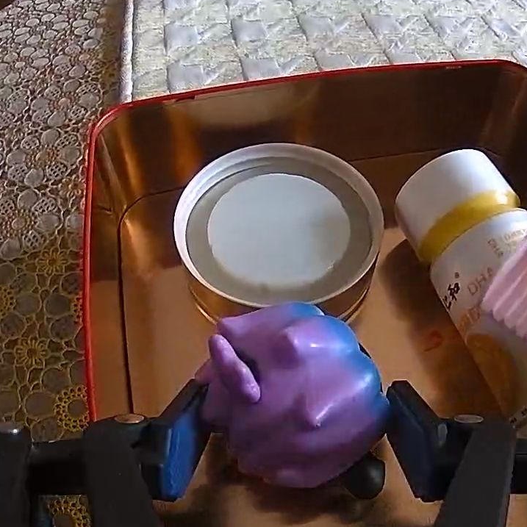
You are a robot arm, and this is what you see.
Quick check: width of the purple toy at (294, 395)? 40 millimeters.
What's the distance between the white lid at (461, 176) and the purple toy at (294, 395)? 106 millimeters.
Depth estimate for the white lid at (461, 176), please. 187 millimeters.
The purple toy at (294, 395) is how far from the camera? 121 millimeters.
